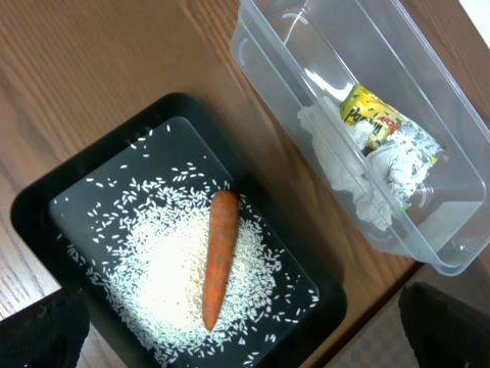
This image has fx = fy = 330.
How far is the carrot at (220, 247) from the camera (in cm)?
31.0
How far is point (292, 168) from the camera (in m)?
0.365
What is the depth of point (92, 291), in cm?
30.1
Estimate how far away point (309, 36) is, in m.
0.386
